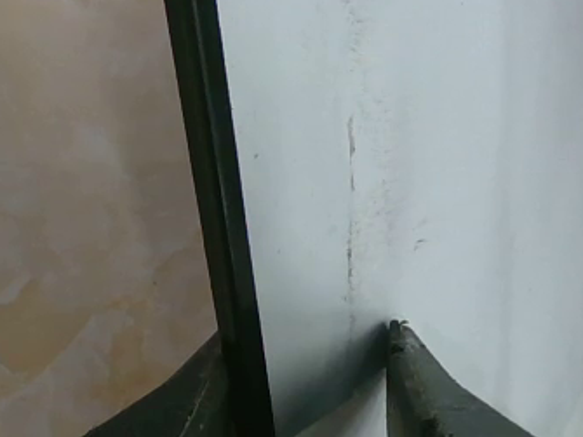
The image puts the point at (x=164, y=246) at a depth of 27 centimeters.
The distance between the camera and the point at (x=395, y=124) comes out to 14 centimeters.
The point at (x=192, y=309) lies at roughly 26 centimeters from the camera.
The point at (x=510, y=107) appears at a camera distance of 18 centimeters.
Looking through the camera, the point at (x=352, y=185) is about 13 centimeters away.
